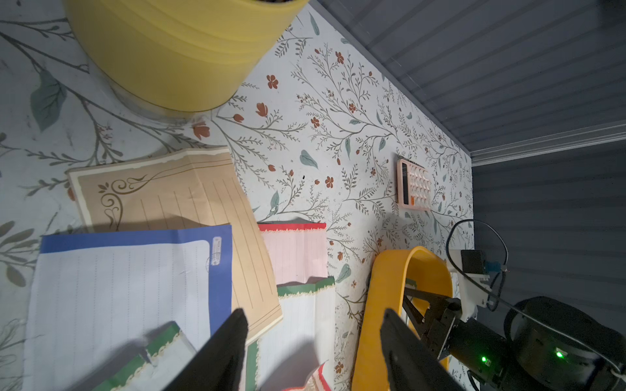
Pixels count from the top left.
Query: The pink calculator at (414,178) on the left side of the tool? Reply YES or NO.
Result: NO
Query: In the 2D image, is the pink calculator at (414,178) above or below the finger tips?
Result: above
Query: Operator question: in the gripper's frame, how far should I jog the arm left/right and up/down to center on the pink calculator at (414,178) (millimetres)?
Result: right: 204; down: 81
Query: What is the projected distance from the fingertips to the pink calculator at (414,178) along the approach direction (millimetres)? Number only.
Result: 343
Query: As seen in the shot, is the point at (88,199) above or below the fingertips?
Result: above
